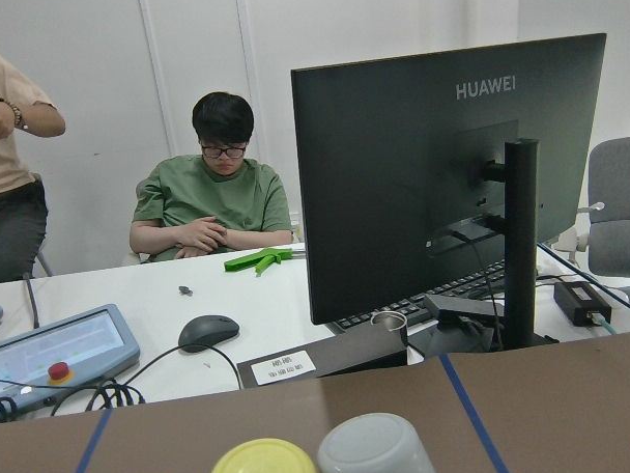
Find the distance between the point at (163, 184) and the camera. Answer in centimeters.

Approximately 159.2 cm.

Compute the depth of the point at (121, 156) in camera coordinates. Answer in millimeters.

Approximately 2299 mm.

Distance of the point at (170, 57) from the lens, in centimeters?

Approximately 217.4 cm.

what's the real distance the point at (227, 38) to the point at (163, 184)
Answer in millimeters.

Approximately 939 mm.

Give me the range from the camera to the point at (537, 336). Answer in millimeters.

Approximately 751 mm.

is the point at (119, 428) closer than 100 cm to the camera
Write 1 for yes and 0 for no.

1

